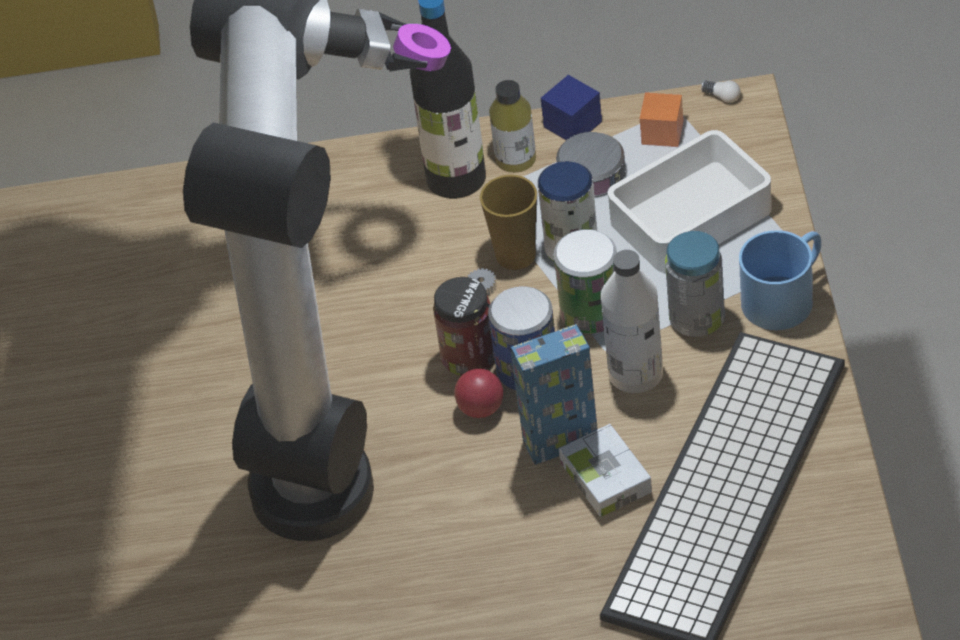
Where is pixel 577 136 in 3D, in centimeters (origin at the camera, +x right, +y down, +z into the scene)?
(12.1, -22.8, 374.2)

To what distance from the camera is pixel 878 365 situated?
4.535 metres

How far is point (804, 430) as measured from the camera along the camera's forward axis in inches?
135.01

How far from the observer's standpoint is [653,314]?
3.423 meters

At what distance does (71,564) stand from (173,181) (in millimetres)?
602

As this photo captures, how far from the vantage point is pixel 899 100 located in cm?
489.9

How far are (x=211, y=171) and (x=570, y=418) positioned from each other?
581mm

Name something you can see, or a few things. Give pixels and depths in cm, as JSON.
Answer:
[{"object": "jar", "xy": [463, 325], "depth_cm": 347.6}, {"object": "bulb", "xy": [722, 90], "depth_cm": 379.0}]

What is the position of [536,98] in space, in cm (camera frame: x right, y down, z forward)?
(9.3, -36.6, 498.0)

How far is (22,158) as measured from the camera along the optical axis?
4.999 meters

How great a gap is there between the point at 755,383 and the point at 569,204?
1.015ft

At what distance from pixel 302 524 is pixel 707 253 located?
56.2 centimetres

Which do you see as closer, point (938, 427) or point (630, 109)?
point (630, 109)

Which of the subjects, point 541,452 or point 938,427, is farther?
point 938,427

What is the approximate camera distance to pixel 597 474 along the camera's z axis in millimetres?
3397

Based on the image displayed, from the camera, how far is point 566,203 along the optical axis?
3560 millimetres

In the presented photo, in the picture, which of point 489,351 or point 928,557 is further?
point 928,557

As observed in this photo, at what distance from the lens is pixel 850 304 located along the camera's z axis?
462.0cm
